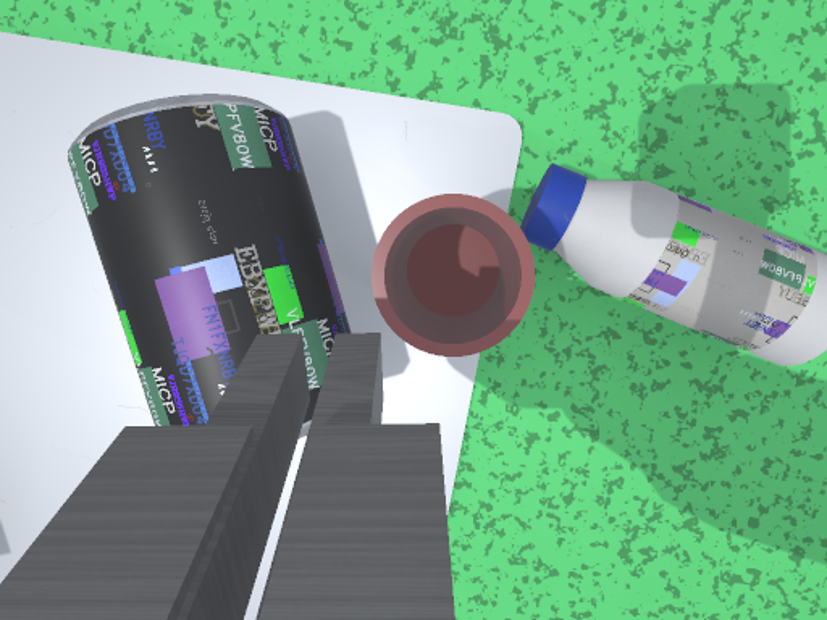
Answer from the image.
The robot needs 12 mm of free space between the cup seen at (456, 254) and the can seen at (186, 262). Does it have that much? Yep
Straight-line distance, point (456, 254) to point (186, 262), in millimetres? About 104 mm
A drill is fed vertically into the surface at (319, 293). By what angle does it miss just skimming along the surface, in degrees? About 20°
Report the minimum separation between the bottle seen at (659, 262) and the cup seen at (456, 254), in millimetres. About 5 mm
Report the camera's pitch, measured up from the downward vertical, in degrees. About 8°
